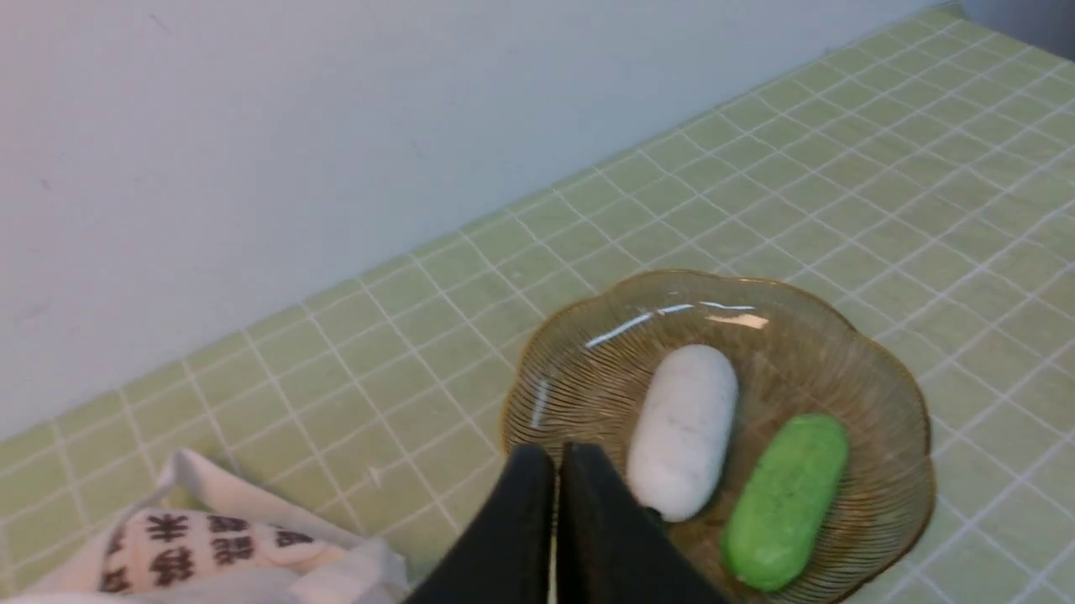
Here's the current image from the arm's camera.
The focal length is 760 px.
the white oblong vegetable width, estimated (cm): 5
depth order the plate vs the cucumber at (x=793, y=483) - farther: plate
